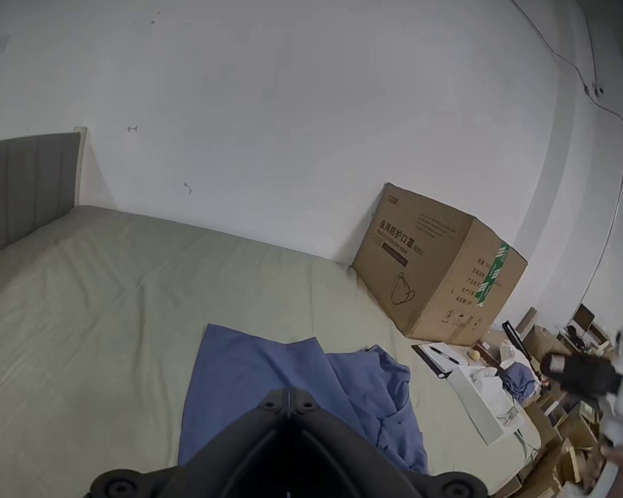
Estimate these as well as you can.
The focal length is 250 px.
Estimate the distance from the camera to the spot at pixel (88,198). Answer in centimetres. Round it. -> 87
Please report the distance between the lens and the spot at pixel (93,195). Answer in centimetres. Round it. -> 87
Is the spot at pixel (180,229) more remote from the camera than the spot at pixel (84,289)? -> Yep.
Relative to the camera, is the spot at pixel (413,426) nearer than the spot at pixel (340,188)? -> Yep.
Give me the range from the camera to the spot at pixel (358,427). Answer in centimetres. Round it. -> 39
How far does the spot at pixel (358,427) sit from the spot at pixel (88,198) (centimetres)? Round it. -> 142
